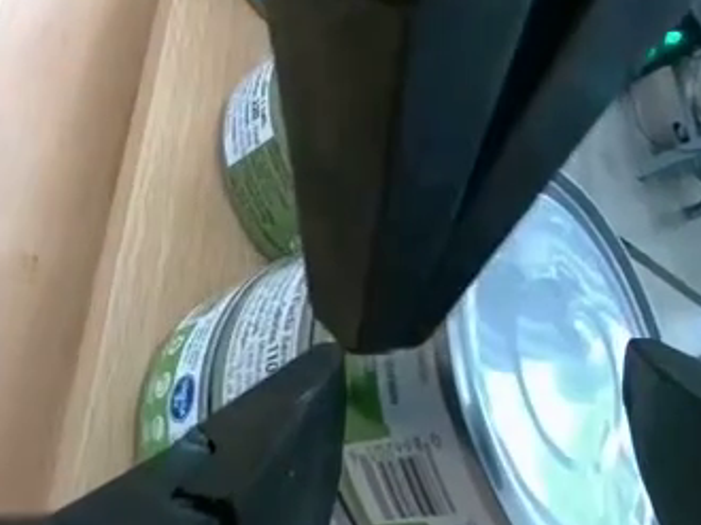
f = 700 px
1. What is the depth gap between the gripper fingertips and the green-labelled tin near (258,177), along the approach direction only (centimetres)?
9.1 cm.
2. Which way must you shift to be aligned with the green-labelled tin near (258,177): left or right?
Left.
